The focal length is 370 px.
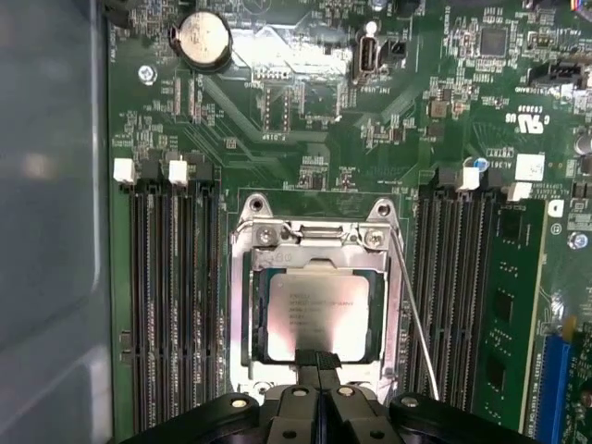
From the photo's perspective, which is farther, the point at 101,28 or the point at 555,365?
the point at 555,365

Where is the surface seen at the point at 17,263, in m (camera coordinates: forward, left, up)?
(0.106, 0.082, -0.011)

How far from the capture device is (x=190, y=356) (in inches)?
6.52

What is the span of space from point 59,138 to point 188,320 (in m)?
0.089

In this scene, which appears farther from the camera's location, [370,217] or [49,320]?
[370,217]

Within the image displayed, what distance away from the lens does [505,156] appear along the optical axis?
165 millimetres

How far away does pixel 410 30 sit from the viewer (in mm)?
157

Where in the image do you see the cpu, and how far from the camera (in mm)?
(318, 309), 160 mm

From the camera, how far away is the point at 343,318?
161mm

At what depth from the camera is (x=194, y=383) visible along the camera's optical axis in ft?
0.548

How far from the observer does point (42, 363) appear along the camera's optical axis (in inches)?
4.69

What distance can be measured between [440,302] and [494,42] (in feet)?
0.389

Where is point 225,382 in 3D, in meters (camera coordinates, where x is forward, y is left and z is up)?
(0.168, 0.033, -0.072)

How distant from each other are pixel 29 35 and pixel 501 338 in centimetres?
20.4

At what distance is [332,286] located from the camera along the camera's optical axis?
159 millimetres

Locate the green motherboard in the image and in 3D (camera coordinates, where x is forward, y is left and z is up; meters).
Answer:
(314, 140), at (0.160, -0.008, 0.038)

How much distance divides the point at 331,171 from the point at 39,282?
4.58 inches

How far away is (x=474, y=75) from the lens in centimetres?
16.1

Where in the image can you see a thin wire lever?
[415, 314]

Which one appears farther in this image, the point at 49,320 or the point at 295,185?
the point at 295,185
